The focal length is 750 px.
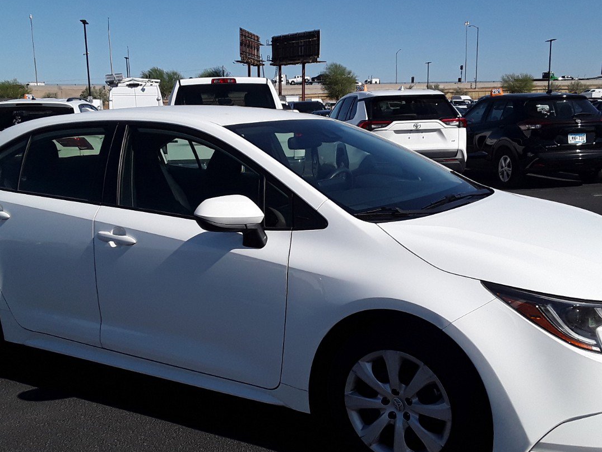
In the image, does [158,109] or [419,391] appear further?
[158,109]

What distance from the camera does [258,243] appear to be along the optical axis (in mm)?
3407

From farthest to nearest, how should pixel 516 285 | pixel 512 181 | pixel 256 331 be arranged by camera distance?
pixel 512 181, pixel 256 331, pixel 516 285

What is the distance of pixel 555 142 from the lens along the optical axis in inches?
501

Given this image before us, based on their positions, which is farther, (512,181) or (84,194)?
(512,181)

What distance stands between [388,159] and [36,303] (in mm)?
2133

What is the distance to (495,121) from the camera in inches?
541

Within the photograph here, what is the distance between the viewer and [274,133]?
3.95 meters

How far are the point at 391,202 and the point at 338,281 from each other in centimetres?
66

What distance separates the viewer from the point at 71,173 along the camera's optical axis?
4.28m

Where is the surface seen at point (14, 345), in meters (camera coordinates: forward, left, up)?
(5.18, 1.96, -0.82)

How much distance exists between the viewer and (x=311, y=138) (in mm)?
4159

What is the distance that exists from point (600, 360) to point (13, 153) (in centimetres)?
347

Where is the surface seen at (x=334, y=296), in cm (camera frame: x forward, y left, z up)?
(318, -14, -30)

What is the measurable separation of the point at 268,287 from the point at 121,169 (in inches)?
47.0

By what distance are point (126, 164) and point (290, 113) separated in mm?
1039

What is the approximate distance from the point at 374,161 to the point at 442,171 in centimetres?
51

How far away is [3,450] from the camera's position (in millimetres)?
3619

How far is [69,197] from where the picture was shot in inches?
165

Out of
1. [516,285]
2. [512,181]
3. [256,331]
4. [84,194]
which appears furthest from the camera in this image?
[512,181]

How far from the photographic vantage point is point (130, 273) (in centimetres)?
381

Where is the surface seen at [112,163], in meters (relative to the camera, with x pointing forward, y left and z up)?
(4.08, 1.01, 0.33)
